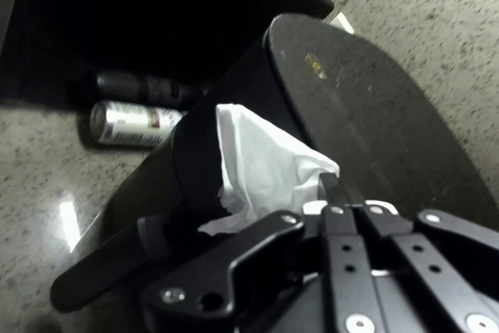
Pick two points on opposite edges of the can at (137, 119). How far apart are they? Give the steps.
Actual size ≈ 5.2 cm
Opposite edges: (134, 145), (139, 104)
Apparent size = sqrt((139 - 134)^2 + (145 - 104)^2) = 41 px
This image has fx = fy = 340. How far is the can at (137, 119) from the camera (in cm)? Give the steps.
Depth = focal length * actual size / apparent size = 340 * 5.2 / 41 = 43.1 cm
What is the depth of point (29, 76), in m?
0.364
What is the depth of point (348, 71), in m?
0.295
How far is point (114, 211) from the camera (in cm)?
38.1
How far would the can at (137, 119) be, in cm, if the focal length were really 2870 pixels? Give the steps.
Depth = focal length * actual size / apparent size = 2870 * 5.2 / 41 = 364.0 cm
